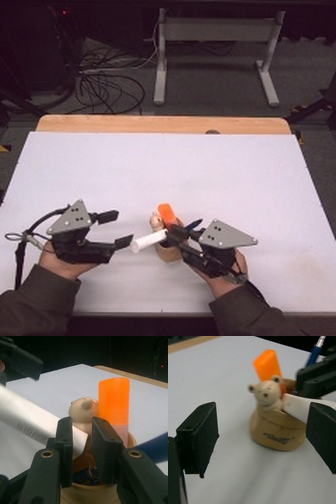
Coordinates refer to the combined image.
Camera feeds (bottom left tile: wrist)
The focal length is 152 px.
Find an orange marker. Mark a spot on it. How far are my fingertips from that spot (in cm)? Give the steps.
Where the fingertips would meet: pixel (77, 431), depth ≈ 11.2 cm
Orange marker: pixel (113, 406), depth ≈ 10.6 cm
Forward = object depth - fingertip depth = 10.6 - 11.2 = -0.6 cm
Right of the fingertips ≈ 2.5 cm
Down from the fingertips ≈ -1.8 cm
Straight-line distance = √(forward² + right² + down²) = √((-0.6)² + 2.5² + (-1.8)²) = 3.1 cm
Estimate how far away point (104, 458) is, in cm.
7.4
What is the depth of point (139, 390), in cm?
38.7
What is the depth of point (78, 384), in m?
0.431
